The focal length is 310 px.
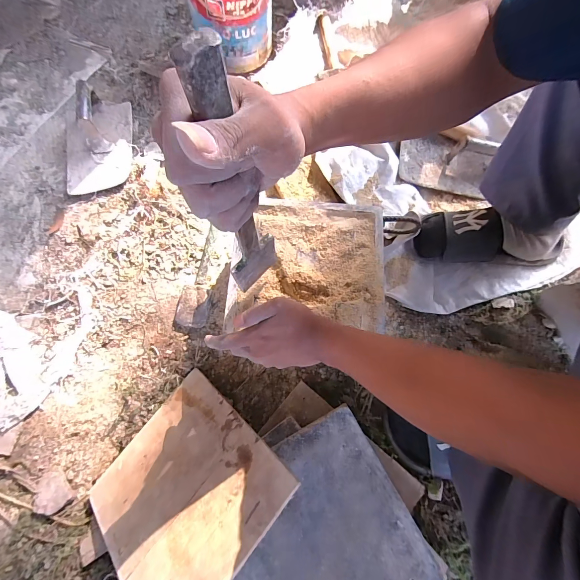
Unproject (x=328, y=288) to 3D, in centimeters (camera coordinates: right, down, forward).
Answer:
(5.7, -0.3, 45.1)

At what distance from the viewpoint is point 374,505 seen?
42.3cm

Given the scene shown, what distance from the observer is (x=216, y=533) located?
0.39 m

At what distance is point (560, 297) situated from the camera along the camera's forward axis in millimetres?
513

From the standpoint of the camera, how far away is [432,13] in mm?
810

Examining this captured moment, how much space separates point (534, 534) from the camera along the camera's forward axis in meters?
0.18

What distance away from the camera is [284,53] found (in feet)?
2.32

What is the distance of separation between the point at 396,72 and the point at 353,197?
375mm

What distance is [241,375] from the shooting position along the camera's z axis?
542 millimetres

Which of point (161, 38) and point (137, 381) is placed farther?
point (161, 38)

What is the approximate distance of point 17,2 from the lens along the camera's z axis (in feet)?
2.47

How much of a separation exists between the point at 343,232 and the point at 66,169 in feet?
1.96

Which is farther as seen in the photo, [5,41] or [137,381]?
[5,41]

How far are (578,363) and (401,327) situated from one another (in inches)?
9.65

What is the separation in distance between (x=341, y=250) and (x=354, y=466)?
0.31 metres

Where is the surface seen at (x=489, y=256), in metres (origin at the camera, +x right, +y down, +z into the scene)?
(0.378, -0.063, 0.578)

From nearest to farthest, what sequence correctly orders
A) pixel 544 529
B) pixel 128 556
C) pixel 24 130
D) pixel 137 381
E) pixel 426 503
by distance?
pixel 544 529
pixel 128 556
pixel 426 503
pixel 137 381
pixel 24 130

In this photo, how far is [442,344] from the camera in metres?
0.56

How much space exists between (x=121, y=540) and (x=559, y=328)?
2.497ft

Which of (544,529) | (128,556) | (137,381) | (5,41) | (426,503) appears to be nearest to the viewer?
(544,529)

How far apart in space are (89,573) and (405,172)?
0.86m

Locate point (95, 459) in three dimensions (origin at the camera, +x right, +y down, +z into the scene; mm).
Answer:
(-316, 276, 498)

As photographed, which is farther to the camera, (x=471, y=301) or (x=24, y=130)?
(x=24, y=130)
